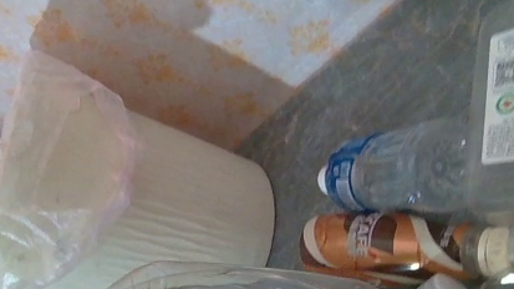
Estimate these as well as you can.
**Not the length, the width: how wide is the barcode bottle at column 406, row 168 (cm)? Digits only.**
5.6

